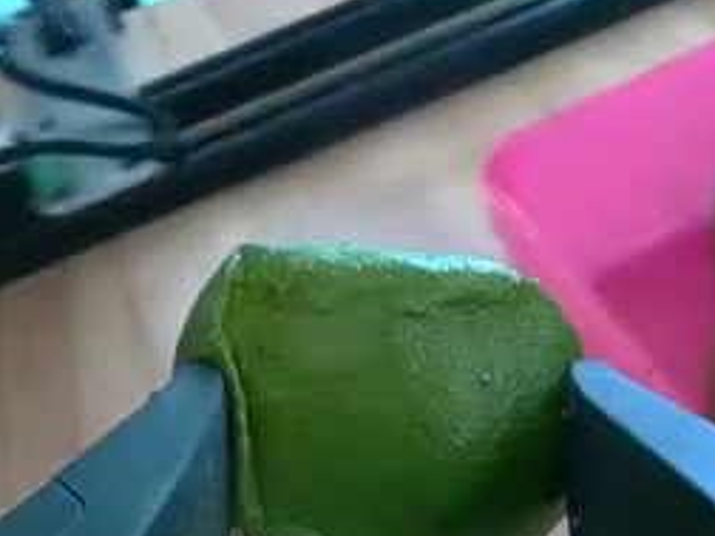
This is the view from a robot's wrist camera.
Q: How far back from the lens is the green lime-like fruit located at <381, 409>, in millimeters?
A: 98
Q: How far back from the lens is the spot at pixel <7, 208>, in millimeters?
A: 377
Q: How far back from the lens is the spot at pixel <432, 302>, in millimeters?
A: 103
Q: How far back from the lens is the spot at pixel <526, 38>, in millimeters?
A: 407
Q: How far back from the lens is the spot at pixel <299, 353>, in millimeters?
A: 100
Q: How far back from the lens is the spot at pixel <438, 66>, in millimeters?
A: 401
